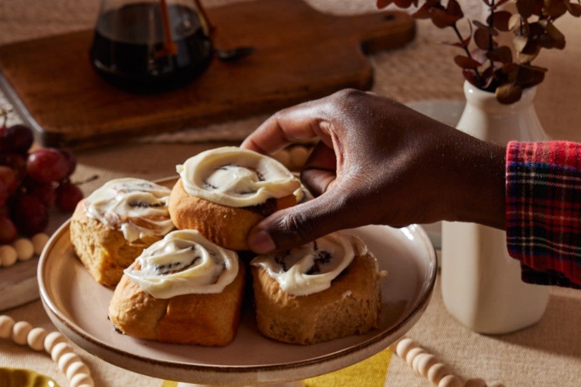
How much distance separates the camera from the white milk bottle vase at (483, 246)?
42.8in.
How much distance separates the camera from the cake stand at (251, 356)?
37.2in.
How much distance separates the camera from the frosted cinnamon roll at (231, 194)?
38.4in.
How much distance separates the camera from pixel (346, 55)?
59.1in.
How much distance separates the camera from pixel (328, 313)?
37.0in.
